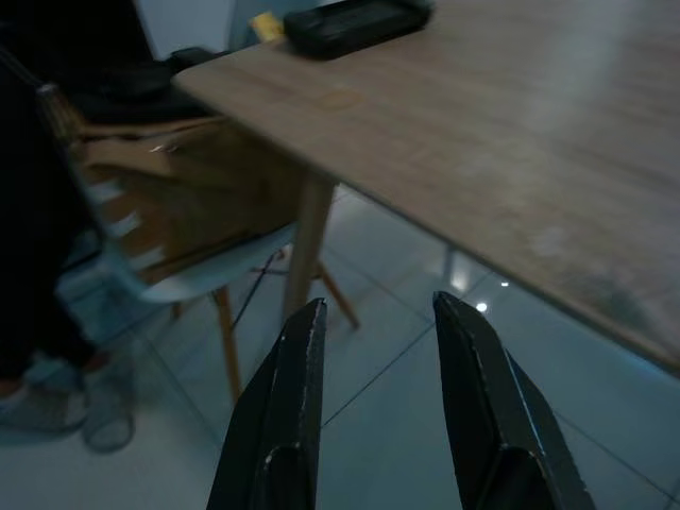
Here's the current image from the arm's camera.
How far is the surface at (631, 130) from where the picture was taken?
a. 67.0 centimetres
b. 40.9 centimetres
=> b
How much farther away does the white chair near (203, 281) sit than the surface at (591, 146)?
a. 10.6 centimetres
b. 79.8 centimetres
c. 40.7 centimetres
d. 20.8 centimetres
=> c
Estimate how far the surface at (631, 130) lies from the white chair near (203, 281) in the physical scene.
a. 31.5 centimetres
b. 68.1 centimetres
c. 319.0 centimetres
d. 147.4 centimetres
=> b
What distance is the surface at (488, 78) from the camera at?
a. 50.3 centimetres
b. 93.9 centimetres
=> a
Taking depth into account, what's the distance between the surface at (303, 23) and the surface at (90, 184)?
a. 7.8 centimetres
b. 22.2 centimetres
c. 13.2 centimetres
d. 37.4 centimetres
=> d
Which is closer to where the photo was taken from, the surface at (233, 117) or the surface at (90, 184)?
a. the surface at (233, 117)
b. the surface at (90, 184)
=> a
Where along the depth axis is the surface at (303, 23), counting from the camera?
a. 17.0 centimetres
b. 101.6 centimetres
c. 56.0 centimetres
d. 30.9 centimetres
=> c
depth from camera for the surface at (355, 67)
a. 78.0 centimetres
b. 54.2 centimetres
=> b
